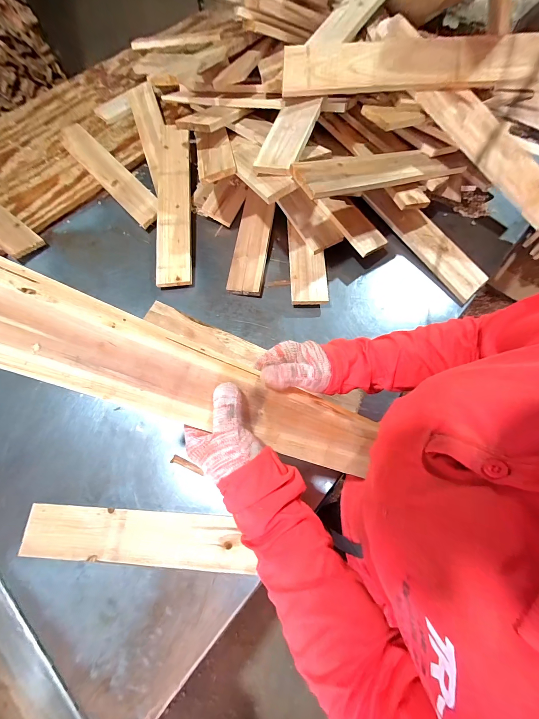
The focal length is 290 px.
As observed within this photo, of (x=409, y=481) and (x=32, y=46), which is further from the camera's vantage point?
(x=32, y=46)

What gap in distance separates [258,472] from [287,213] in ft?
2.035

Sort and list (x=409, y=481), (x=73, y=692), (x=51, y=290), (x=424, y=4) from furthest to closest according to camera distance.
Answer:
(x=424, y=4) > (x=73, y=692) > (x=51, y=290) > (x=409, y=481)

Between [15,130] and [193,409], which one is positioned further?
[15,130]

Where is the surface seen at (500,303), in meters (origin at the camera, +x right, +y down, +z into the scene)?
(1.102, -0.268, 1.396)

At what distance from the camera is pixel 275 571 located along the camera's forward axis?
0.265m

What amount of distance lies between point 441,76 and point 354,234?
0.299 meters

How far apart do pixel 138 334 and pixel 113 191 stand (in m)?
0.726

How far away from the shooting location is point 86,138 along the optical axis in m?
0.836

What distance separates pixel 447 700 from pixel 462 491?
0.334ft

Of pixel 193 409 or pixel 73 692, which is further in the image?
pixel 73 692

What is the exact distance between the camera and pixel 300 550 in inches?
10.73

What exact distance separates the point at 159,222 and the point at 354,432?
659 mm

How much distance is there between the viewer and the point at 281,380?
32.2cm

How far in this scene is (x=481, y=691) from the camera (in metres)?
0.132

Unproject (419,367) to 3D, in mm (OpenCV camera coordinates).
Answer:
(185, 10, 360)

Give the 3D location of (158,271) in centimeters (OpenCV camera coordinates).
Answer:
(-25.7, -20.3, 67.7)

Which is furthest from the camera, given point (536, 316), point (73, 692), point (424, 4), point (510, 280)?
point (510, 280)

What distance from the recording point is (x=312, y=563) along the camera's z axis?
27.1cm

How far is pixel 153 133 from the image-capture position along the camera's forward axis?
2.718 ft

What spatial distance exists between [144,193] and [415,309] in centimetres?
73.2

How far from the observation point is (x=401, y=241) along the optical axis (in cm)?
69.2

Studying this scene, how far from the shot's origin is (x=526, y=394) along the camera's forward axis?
0.190m
